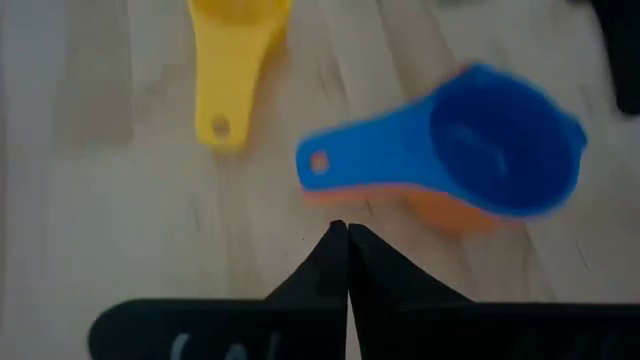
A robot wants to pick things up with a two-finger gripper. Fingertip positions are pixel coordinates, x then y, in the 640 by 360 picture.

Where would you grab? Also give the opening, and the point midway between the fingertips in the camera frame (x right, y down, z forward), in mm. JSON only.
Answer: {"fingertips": [[420, 226], [427, 89]], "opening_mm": 90, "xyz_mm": [60, -19, 188]}

